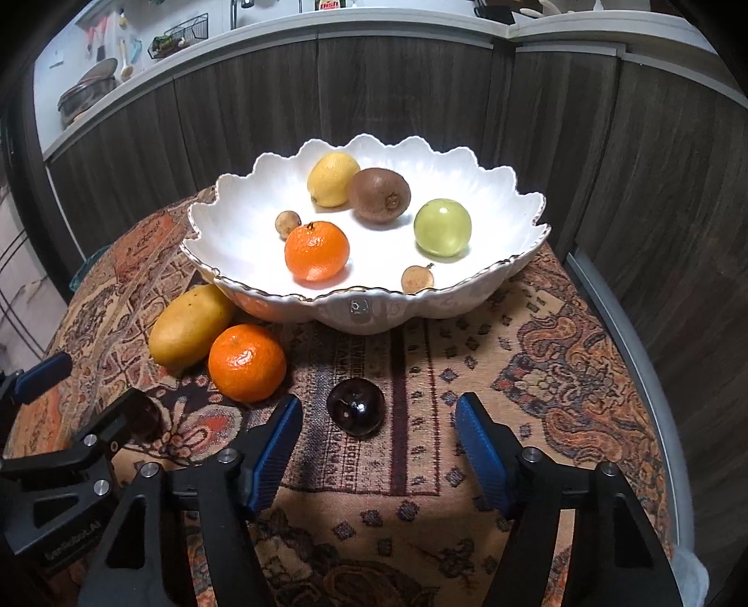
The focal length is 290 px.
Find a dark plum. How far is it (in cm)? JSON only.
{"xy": [354, 401], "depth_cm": 13.2}
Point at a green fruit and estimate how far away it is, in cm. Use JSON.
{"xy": [442, 226], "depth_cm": 20.6}
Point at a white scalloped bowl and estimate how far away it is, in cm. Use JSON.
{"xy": [237, 247], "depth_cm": 21.4}
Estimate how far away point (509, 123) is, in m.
0.50
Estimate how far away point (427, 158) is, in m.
0.28
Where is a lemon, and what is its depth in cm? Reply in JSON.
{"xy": [328, 179], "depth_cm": 25.5}
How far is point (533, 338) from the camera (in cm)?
17.7
